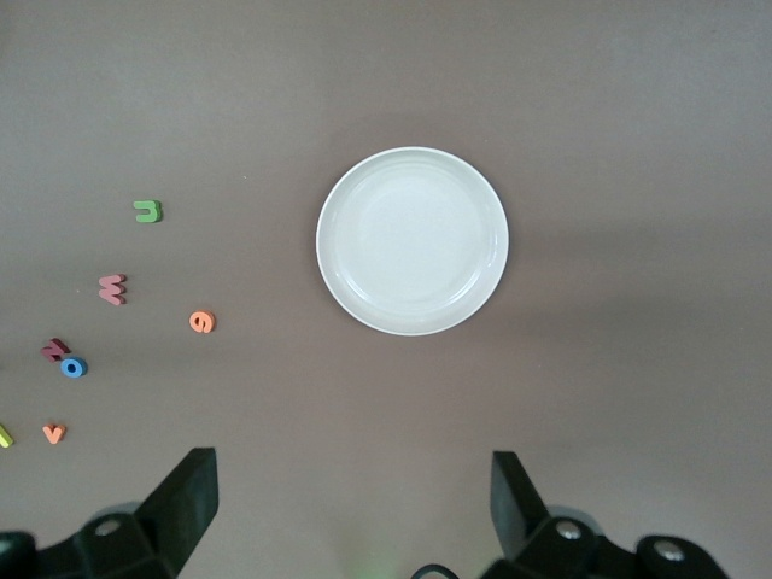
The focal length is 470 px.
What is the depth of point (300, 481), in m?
0.599
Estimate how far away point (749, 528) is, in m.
0.598
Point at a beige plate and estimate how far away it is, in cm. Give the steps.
Position in the image: (413, 241)
Edges: (316, 241), (509, 241)
Apparent size = 509 - 316 = 193 px
True size: about 19.9 cm
Depth = focal length * true size / apparent size = 470 * 19.9 / 193 = 48.5 cm
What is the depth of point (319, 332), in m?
0.539
